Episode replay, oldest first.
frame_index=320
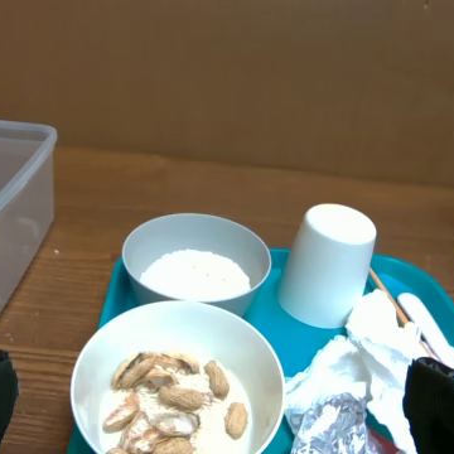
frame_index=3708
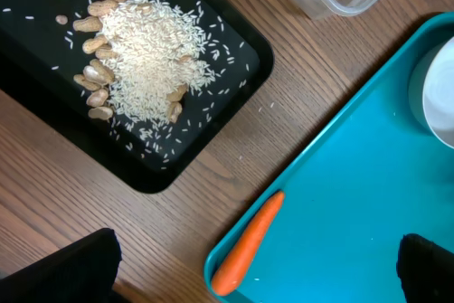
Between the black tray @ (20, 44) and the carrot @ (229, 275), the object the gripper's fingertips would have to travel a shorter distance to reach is the carrot.
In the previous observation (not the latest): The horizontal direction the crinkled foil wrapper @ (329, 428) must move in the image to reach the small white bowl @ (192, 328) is left.
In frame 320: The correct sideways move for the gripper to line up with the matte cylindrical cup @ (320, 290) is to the right.
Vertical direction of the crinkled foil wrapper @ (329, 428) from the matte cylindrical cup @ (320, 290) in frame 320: down
